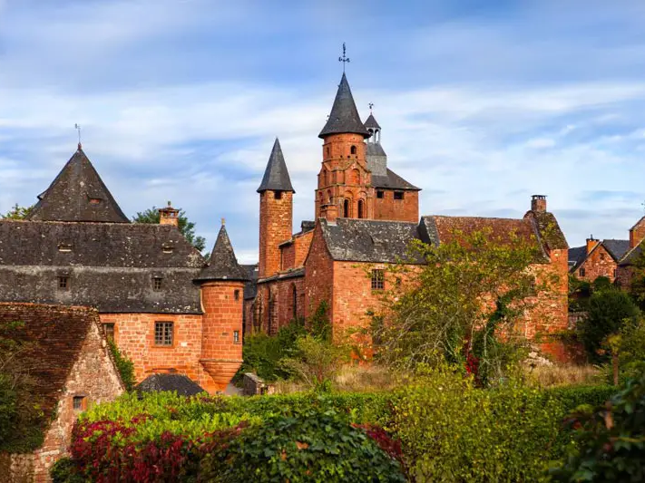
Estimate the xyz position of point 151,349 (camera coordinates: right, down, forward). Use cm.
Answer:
(-765, 484, 4385)

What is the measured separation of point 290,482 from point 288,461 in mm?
240

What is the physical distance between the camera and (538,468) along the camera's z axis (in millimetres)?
17969

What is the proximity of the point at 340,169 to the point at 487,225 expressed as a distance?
1897 cm

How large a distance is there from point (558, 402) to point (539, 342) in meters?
19.7

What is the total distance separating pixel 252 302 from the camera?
69.0m

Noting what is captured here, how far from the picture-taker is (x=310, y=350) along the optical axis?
43.8 meters

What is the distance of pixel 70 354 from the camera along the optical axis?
27.0m

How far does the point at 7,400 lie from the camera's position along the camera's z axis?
22779mm

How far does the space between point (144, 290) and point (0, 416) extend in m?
22.4

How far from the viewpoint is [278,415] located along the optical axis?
39.1ft

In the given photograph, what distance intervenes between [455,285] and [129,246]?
15673mm

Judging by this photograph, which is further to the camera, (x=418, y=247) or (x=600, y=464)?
(x=418, y=247)

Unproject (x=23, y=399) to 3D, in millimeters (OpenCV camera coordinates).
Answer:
(-7351, 3877, 24061)

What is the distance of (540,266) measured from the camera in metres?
52.8

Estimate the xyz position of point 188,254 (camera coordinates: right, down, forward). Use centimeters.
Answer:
(-637, 60, 4639)

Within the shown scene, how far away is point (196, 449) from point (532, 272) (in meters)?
37.5

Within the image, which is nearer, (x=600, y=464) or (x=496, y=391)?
(x=600, y=464)

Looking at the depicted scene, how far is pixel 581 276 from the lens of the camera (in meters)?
73.8

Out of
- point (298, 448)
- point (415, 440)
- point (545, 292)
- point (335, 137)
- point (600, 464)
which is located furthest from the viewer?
point (335, 137)

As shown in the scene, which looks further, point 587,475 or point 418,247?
point 418,247

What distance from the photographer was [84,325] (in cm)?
2802

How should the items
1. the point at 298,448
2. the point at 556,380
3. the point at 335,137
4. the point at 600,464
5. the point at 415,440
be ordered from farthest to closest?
1. the point at 335,137
2. the point at 556,380
3. the point at 415,440
4. the point at 298,448
5. the point at 600,464
